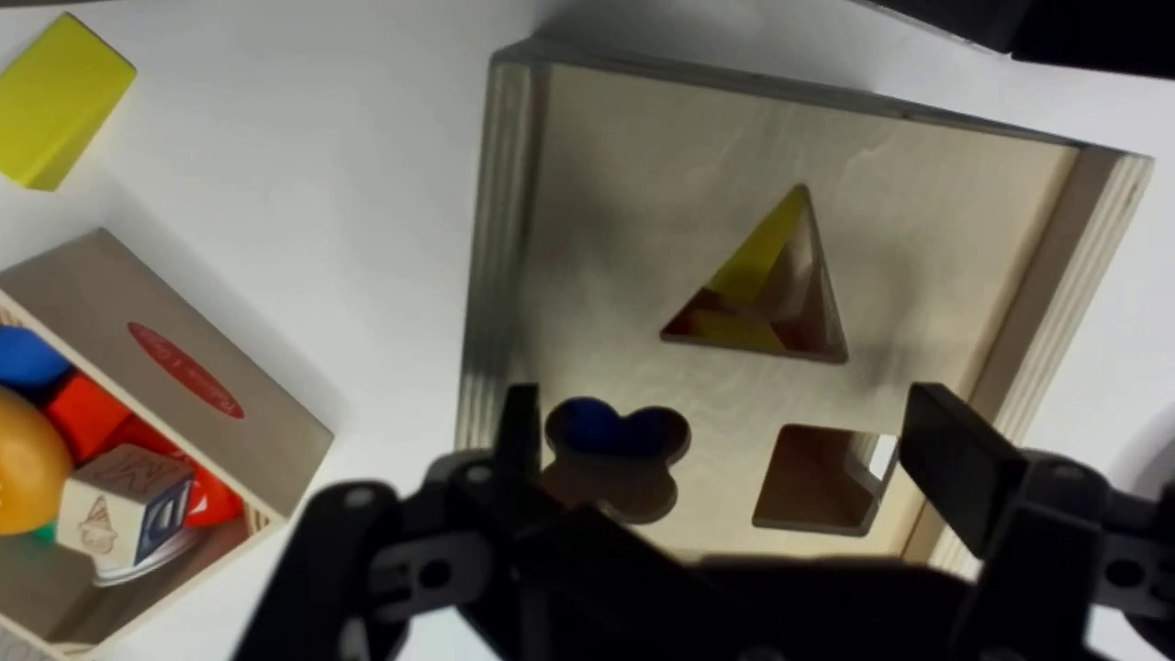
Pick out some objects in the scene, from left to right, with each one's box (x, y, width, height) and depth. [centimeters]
1. open wooden box: [0, 230, 332, 428], 25.3 cm
2. yellow triangular block: [0, 14, 136, 176], 24.6 cm
3. orange ball: [0, 387, 73, 148], 26.7 cm
4. blue ball: [0, 327, 71, 62], 26.6 cm
5. red block: [43, 372, 88, 93], 27.4 cm
6. wooden alphabet block: [57, 445, 137, 122], 24.4 cm
7. red block: [104, 416, 139, 111], 27.9 cm
8. open wooden box: [456, 40, 696, 529], 15.9 cm

